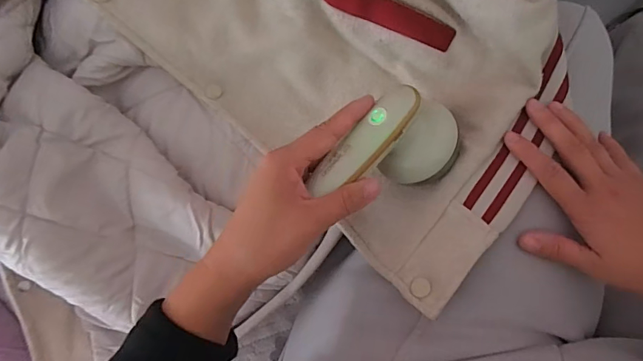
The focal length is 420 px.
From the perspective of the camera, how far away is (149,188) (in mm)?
426

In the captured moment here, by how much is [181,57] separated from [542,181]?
0.343 m

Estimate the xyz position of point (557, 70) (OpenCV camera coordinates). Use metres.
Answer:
(0.197, -0.091, 0.321)

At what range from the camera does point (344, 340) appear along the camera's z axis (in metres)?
0.350

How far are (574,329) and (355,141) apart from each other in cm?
23.0

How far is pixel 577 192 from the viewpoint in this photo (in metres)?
0.297

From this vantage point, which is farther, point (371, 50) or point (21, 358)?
point (21, 358)

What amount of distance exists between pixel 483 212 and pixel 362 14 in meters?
0.195

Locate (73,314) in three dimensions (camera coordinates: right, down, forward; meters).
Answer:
(-0.241, 0.132, 0.482)

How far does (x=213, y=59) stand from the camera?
1.356 ft

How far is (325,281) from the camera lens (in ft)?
1.319

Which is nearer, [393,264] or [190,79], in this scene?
[393,264]

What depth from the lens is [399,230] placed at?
0.336m

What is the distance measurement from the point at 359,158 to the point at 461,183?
8.8cm

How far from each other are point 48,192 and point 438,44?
14.34 inches

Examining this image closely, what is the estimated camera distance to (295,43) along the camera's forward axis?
38.6 centimetres

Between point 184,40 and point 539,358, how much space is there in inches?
15.81

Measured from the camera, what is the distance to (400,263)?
0.327 m

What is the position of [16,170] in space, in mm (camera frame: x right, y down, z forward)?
(-254, -11, 407)

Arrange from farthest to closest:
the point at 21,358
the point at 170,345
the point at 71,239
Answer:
1. the point at 21,358
2. the point at 71,239
3. the point at 170,345

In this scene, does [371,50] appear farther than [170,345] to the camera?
Yes

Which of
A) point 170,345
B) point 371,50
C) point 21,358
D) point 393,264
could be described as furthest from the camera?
point 21,358

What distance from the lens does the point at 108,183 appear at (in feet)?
1.408
